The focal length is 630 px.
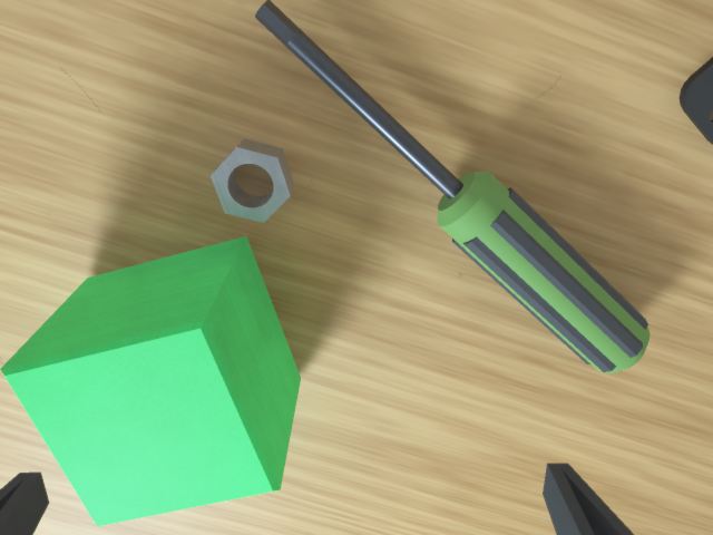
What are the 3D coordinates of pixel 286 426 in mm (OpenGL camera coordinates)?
(-20, -46, -180)

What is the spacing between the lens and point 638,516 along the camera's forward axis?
0.231 meters

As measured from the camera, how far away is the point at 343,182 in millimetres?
180

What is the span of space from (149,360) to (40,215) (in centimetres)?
7.3

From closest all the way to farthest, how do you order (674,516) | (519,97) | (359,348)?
1. (519,97)
2. (359,348)
3. (674,516)

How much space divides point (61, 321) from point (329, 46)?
0.332 feet

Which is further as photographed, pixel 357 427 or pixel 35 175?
pixel 357 427

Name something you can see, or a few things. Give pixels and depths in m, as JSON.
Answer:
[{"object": "cube", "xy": [164, 385], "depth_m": 0.148}, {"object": "screwdriver", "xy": [498, 230], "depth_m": 0.163}, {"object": "nut", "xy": [244, 200], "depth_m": 0.177}]

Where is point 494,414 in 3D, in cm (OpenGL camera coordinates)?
(4.7, -5.0, -21.3)

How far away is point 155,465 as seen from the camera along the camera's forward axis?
0.519ft

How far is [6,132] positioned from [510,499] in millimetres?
205

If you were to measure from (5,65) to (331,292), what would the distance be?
0.361 ft

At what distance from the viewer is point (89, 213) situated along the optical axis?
0.187 m

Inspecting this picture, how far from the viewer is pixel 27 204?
0.186 metres

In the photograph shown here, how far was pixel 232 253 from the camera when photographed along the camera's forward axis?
17.6 centimetres

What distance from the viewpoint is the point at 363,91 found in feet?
0.519

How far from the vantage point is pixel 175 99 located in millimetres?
172

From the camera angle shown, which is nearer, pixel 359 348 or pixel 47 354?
pixel 47 354
